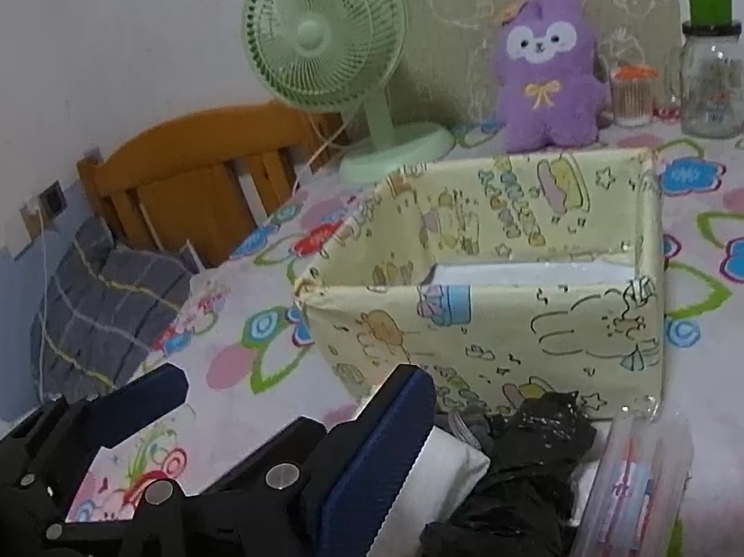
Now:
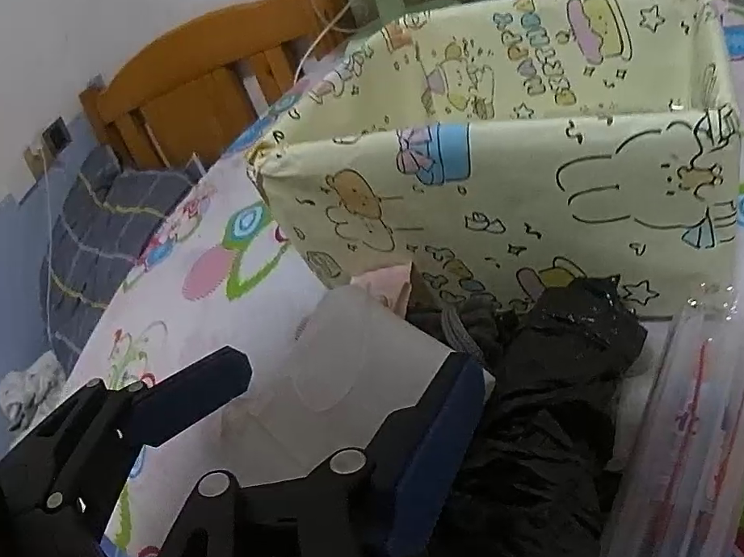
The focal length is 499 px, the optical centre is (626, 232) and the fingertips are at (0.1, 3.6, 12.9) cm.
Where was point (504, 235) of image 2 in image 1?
[493, 361]
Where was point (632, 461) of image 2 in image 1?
[584, 517]
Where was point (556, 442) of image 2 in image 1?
[533, 501]
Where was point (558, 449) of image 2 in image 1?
[535, 505]
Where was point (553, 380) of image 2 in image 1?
[531, 461]
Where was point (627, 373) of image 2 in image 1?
[582, 458]
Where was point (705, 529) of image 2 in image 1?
out of view
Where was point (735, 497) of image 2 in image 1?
[657, 540]
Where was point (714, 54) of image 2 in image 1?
[645, 225]
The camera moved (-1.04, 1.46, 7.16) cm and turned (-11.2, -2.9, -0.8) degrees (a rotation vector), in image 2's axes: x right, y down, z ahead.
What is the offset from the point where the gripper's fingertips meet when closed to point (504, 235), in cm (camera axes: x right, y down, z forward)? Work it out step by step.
Same point in image 1: (493, 361)
Lens distortion: too large to triangulate
Depth by eye ≈ 17.3 cm
Right of the camera = (x − centre x) × depth / focal length = (504 − 626) × 17.3 / 499 = -4.2 cm
Down from the camera = (y − centre y) × depth / focal length = (235 − 232) × 17.3 / 499 = 0.1 cm
From the fingertips = (right, down, depth) − fingertips = (-4.2, 0.1, 17.3) − (0.1, 3.6, 12.9) = (-4.3, -3.5, 4.4) cm
Between the fingers? no
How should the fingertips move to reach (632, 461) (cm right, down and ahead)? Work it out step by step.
Same point in image 1: (584, 517)
Lens distortion: too large to triangulate
Depth by eye ≈ 13.2 cm
Right of the camera ≈ 0.2 cm
Down from the camera ≈ 6.5 cm
From the fingertips = (right, down, depth) − fingertips = (0.2, 6.5, 13.2) − (0.1, 3.6, 12.9) = (0.1, 2.9, 0.3) cm
Between the fingers? no
